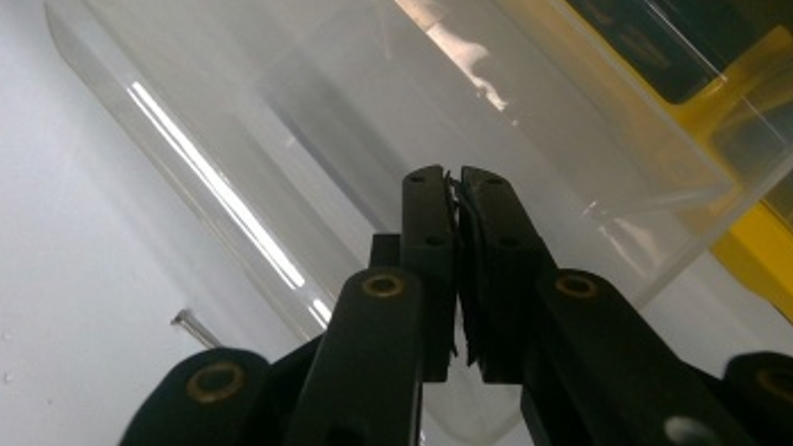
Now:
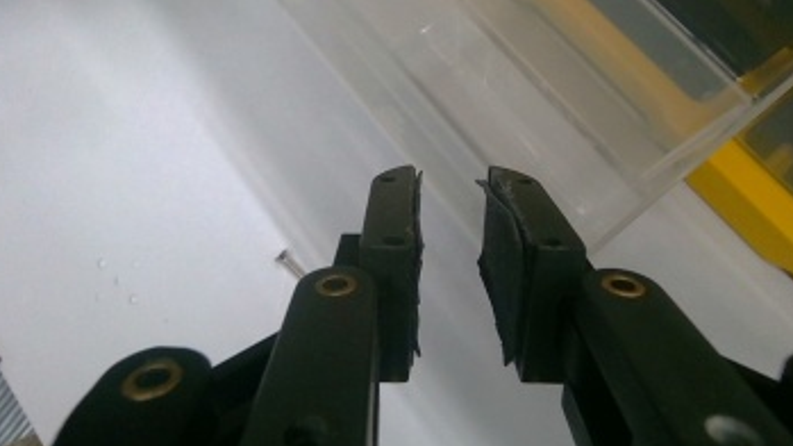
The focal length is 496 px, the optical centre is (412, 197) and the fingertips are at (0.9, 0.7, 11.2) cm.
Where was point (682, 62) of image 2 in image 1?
[654, 52]
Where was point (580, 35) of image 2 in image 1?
[529, 16]
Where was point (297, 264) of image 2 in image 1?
[200, 325]
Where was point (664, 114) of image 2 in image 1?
[631, 117]
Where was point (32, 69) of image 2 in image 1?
out of view
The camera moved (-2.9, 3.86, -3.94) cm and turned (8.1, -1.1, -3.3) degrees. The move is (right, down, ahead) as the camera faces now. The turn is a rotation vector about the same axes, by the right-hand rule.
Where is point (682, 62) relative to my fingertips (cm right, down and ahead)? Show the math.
In image 1: (654, 52)
Lens distortion: small
Corrected for the turn = (654, 52) rotated by (-8.1, 1.1, 3.3) degrees = (665, 139)
Parallax in y = 139 - 62 = 77 px
Pixels from centre = 139 - 197 = -58 px
Depth = (focal length * move down - pixels from centre * move ahead) / parallax = (496 * 3.86 - (-58) * (-3.94)) / 77 = (1914.56 - 228.52) / 77 = 1686.04 / 77 = 21.9 cm
Right of the camera = (x - centre x) * depth / focal length = (682 - 412) * 21.9 / 496 = 11.9 cm
Down from the camera = (y - centre y) * depth / focal length = (62 - 197) * 21.9 / 496 = -6.0 cm
From the fingertips = (right, down, depth) - fingertips = (11.9, -6.0, 21.9) - (0.9, 0.7, 11.2) = (11.0, -6.7, 10.7) cm
Between the fingers? no
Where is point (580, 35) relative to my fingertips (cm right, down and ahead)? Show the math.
In image 1: (529, 16)
Lens distortion: small
Corrected for the turn = (529, 16) rotated by (-8.1, 1.1, 3.3) degrees = (542, 98)
Parallax in y = 98 - 35 = 63 px
Pixels from centre = 98 - 197 = -99 px
Depth = (focal length * move down - pixels from centre * move ahead) / parallax = (496 * 3.86 - (-99) * (-3.94)) / 63 = (1914.56 - 390.06) / 63 = 1524.5 / 63 = 24.2 cm
Right of the camera = (x - centre x) * depth / focal length = (580 - 412) * 24.2 / 496 = 8.2 cm
Down from the camera = (y - centre y) * depth / focal length = (35 - 197) * 24.2 / 496 = -7.9 cm
From the fingertips = (right, down, depth) - fingertips = (8.2, -7.9, 24.2) - (0.9, 0.7, 11.2) = (7.3, -8.6, 13.0) cm
Between the fingers? no
